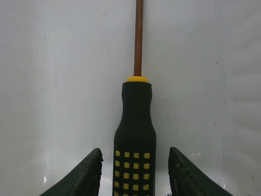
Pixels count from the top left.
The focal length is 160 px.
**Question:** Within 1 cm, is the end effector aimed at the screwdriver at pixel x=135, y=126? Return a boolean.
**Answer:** False

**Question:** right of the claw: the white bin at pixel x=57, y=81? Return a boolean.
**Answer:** False

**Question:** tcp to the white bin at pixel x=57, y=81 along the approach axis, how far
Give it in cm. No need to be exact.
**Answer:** 4 cm.

